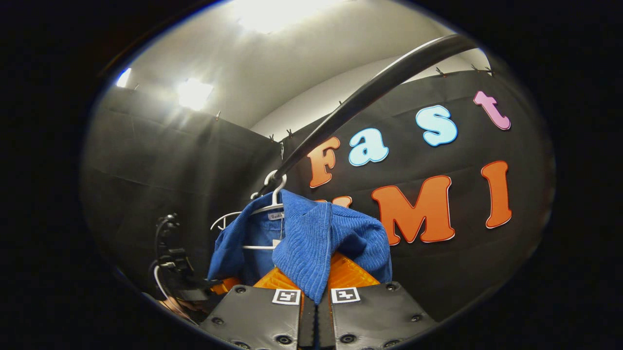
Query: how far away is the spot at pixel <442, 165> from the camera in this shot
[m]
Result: Depth: 0.484 meters.
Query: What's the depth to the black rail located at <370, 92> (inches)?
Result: Its depth is about 3.9 inches.
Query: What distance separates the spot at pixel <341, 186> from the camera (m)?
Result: That's 0.859 meters.
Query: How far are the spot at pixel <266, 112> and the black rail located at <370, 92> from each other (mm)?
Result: Somewhere around 2999 millimeters.
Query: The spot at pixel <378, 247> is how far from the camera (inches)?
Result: That's 4.8 inches.
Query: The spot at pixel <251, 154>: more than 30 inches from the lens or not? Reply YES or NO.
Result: YES
